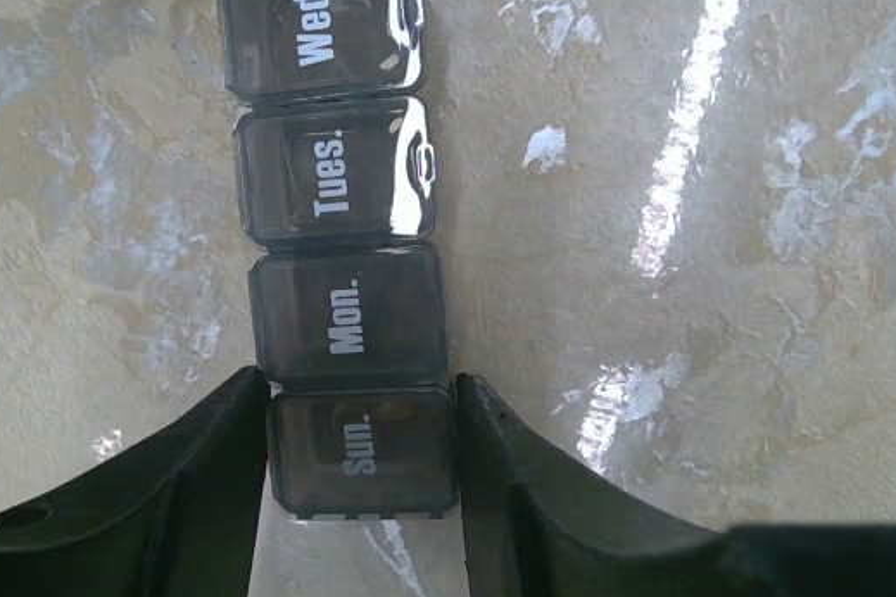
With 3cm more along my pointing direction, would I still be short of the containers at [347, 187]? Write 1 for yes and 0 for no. 0
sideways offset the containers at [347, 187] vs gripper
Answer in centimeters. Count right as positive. -0.2
